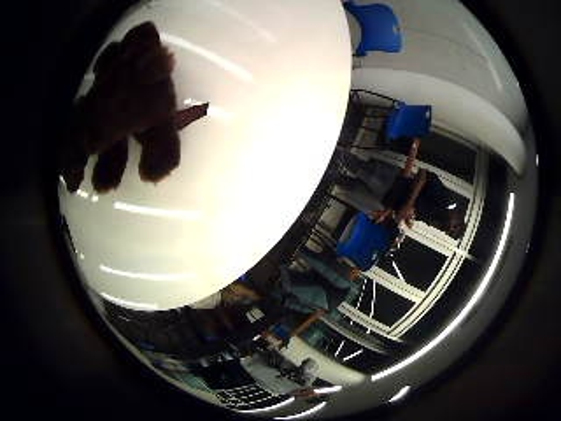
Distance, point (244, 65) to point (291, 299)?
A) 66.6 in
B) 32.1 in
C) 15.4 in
A) 66.6 in
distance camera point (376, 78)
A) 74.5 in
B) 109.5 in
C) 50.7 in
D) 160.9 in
C) 50.7 in
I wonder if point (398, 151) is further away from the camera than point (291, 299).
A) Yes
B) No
A) Yes
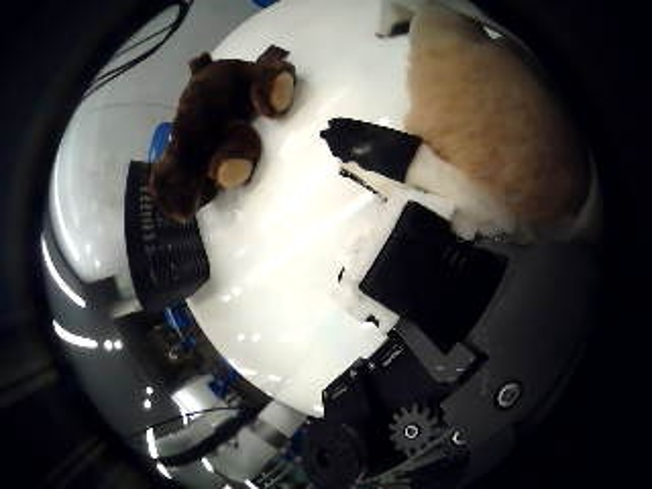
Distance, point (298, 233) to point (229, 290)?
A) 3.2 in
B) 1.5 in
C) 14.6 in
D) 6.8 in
D) 6.8 in
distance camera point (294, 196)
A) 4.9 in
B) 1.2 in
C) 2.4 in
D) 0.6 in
A) 4.9 in
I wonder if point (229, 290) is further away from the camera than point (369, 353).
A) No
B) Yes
B) Yes
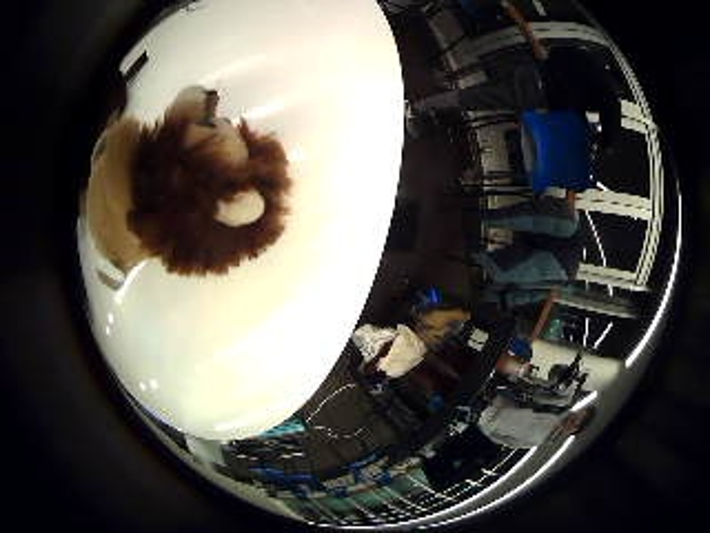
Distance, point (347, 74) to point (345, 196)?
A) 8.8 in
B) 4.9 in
B) 4.9 in
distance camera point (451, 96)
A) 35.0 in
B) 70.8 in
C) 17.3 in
A) 35.0 in
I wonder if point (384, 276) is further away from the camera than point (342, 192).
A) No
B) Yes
B) Yes
